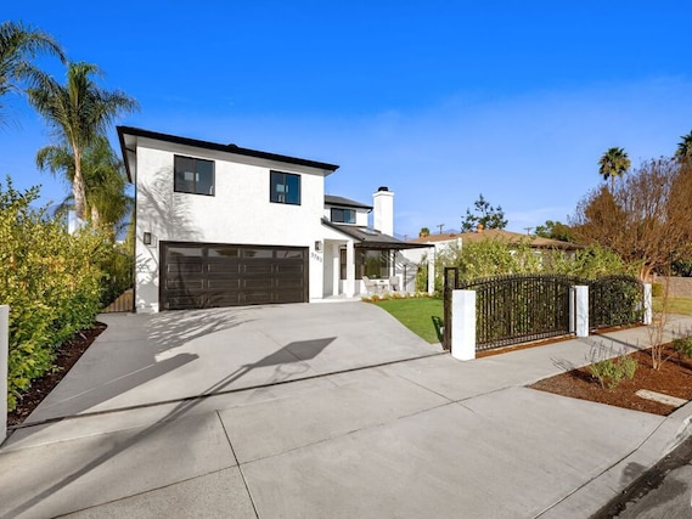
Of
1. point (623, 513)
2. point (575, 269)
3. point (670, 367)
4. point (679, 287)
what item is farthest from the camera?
point (679, 287)

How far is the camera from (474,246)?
11.1m

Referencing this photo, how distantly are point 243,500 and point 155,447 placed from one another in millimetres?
1316

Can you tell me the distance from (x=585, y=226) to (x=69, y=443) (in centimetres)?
2513

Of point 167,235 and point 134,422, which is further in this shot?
point 167,235

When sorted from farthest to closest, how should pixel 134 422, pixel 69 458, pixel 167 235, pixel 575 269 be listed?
1. pixel 167 235
2. pixel 575 269
3. pixel 134 422
4. pixel 69 458

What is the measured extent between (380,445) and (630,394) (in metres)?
3.87

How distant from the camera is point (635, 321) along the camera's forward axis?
10.4m

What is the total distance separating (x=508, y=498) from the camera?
2.63 meters

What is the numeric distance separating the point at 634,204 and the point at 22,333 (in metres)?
25.4

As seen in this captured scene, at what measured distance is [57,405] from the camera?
450 cm

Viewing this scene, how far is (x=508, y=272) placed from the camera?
8.99 meters

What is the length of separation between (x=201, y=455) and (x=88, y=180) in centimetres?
2138

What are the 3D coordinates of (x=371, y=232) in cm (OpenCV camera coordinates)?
(146, -148, 1922)

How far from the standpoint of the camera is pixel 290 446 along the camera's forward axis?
3.42m

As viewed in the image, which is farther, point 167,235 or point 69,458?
point 167,235

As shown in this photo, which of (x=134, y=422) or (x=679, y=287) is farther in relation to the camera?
(x=679, y=287)

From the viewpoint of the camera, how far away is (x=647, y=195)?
61.5ft

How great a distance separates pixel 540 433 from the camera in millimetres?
3636

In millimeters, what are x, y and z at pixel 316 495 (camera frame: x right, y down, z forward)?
(-218, 1819, 2697)

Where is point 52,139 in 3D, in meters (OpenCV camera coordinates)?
(-12.14, -5.01, 15.04)

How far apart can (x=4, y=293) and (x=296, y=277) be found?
10.4 metres

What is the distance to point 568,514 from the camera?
2478 mm
